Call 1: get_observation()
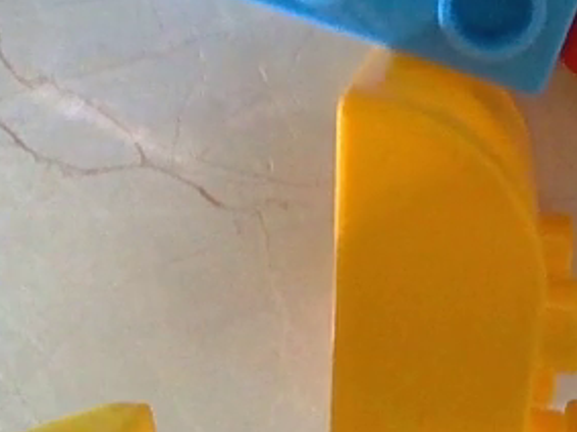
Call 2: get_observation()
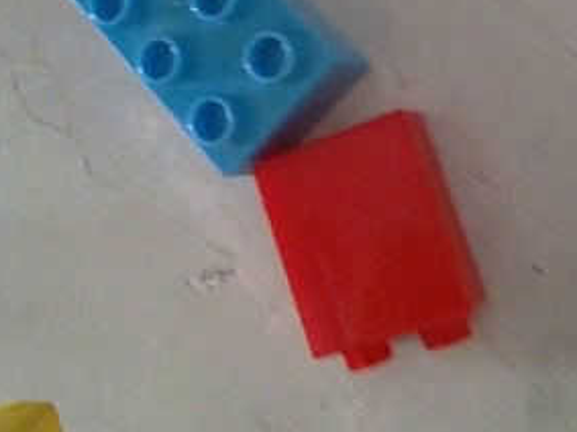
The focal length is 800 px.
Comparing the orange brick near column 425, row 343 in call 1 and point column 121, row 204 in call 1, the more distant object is point column 121, row 204 in call 1.
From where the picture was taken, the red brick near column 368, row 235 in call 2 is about 5.7 inches away.
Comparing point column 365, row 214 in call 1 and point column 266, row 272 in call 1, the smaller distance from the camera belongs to point column 365, row 214 in call 1.
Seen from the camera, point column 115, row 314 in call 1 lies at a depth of 4.7 inches.
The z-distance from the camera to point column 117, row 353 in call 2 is 7.4 inches.
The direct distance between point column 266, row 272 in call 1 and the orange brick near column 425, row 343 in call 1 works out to 1.4 inches.
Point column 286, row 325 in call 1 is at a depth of 4.5 inches.
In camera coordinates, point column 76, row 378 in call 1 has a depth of 5.0 inches.
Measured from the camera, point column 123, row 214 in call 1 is 4.5 inches away.
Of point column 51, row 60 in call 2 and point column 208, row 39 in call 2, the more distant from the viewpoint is point column 51, row 60 in call 2.
